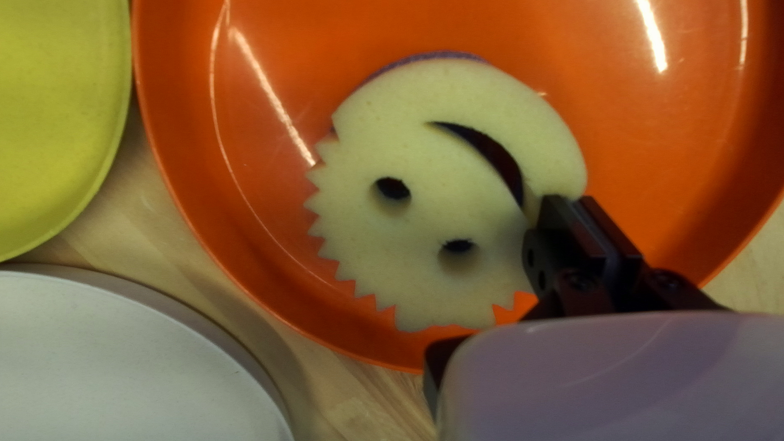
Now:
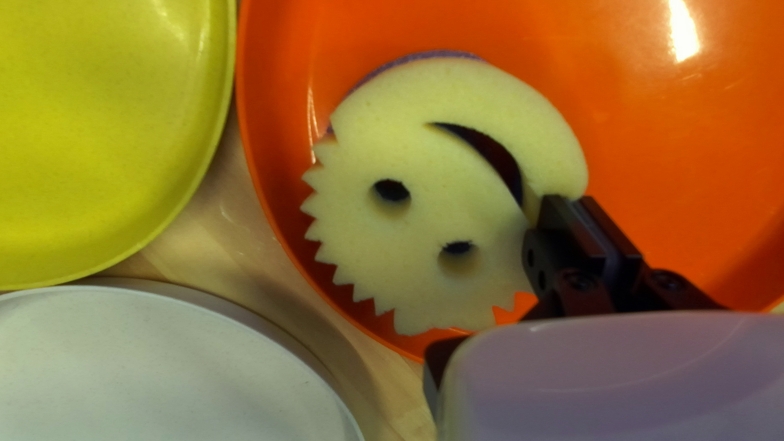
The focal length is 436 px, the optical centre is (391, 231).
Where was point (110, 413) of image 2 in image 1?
[44, 398]
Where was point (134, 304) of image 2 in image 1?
[61, 290]
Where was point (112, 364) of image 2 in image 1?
[43, 350]
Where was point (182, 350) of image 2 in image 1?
[111, 337]
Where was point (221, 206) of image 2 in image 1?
[143, 196]
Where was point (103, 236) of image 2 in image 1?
[23, 223]
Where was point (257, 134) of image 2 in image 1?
[163, 126]
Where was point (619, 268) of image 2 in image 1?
on the gripper
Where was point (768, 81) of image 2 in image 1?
[670, 89]
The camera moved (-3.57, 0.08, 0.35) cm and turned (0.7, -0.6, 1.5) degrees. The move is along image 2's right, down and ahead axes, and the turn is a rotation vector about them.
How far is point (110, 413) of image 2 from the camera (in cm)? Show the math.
Match in image 1: (44, 398)
Lens distortion: small
Without the rotation = (44, 398) rotated by (-0.7, 0.6, -1.5) degrees = (54, 412)
Parallax in x = 54 − 110 = -56 px
Pixels from centre = 54 − 391 = -337 px
Depth = (focal length × move right − pixels from centre × move ahead) ÷ parallax = (436 × (-3.57) − (-337) × 0.35) ÷ (-56) = (-1556.52 − (-117.95)) ÷ (-56) = -1438.57 ÷ (-56) = 25.7 cm
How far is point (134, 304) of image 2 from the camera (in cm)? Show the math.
Match in image 1: (61, 290)
Lens distortion: small
Without the rotation = (61, 290) rotated by (-0.7, 0.6, -1.5) degrees = (69, 303)
Parallax in x = 69 − 134 = -65 px
Pixels from centre = 69 − 391 = -322 px
Depth = (focal length × move right − pixels from centre × move ahead) ÷ parallax = (436 × (-3.57) − (-322) × 0.35) ÷ (-65) = (-1556.52 − (-112.7)) ÷ (-65) = -1443.82 ÷ (-65) = 22.2 cm
